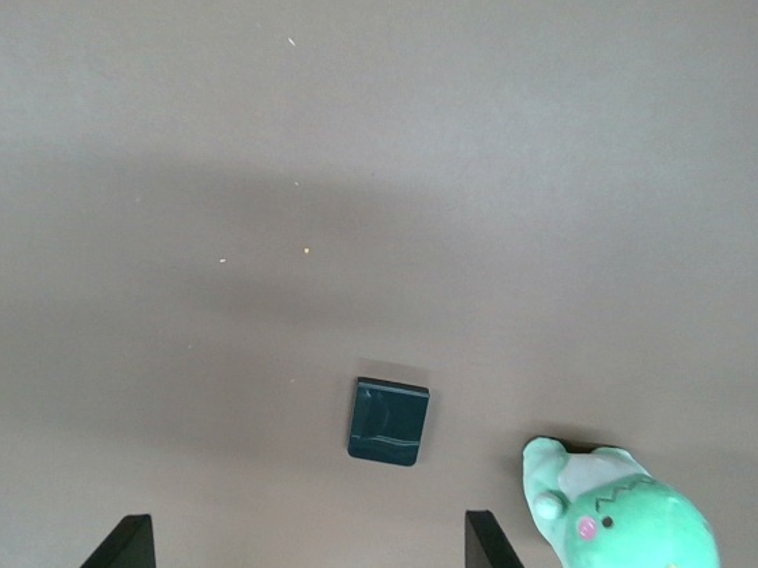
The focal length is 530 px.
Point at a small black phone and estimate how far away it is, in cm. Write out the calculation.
Position in the image: (389, 419)
Edges: (350, 416), (422, 428)
Apparent span = √((422 - 350)² + (428 - 416)²) = 73 px
Actual span ≈ 7.2 cm
Distance from the camera = focal length × actual span / apparent span = 530 × 7.2 / 73 = 52.3 cm
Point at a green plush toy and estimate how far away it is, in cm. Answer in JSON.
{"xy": [623, 527], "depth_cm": 37.1}
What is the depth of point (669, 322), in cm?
47.4
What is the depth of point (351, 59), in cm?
44.2
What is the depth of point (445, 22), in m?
0.425
